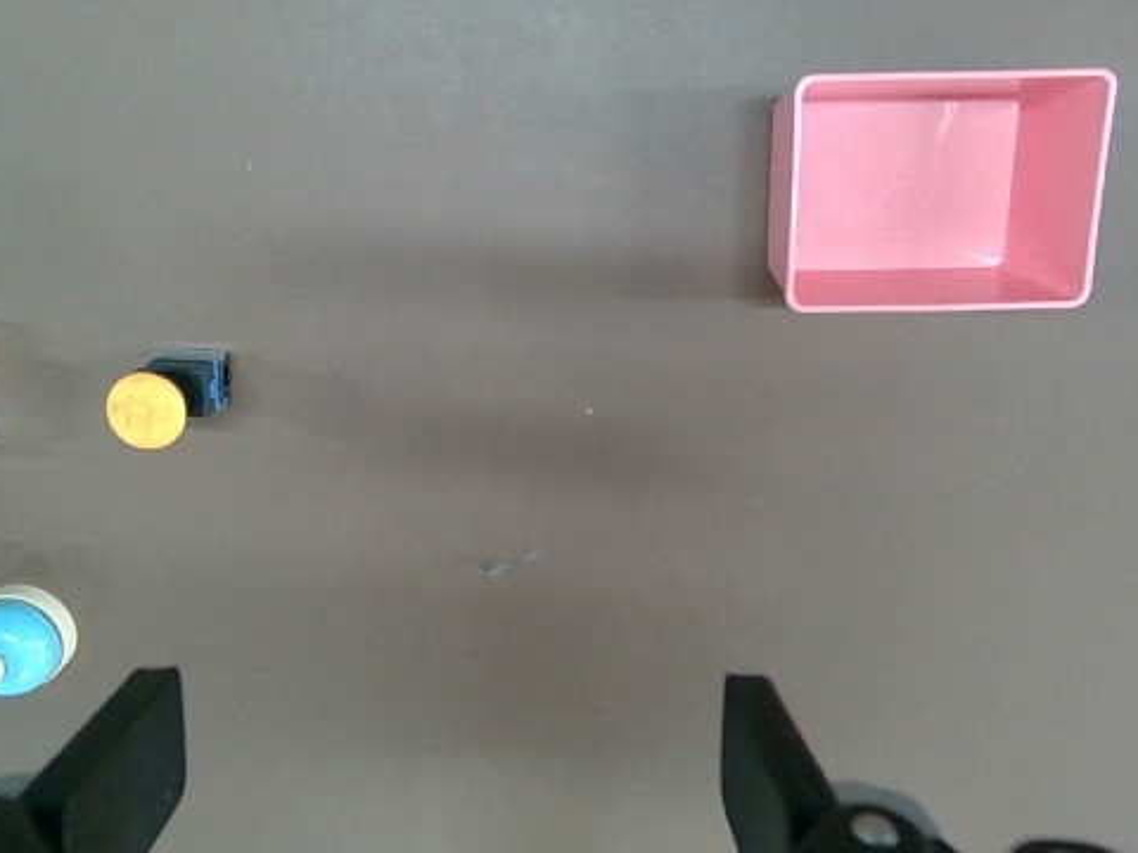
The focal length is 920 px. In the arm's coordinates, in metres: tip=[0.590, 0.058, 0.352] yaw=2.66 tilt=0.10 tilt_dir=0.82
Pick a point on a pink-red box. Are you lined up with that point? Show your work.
Pink-red box: at (940, 193)
Where the gripper would land: (514, 334)
Offset right in the picture ≈ 0.229 m
Offset up in the picture ≈ 0.077 m
Picture right, in the arm's axes = (cos(yaw), sin(yaw)) = (cos(2.66), sin(2.66)) = (-0.886, 0.463)
Picture up, in the arm's axes = (-sin(yaw), cos(yaw)) = (-0.463, -0.886)
Move = offset right × picture right + offset up × picture up = 0.229 × (-0.886, 0.463) + 0.077 × (-0.463, -0.886) = (-0.239, 0.038) m
New position = tip + move = (0.590, 0.058) + (-0.239, 0.038) = (0.351, 0.096) m
Length of the move = √((-0.239)² + 0.038²) = 0.242 m
Lined up (within 0.02 m)? 0.242 ≥ 0.02, so no
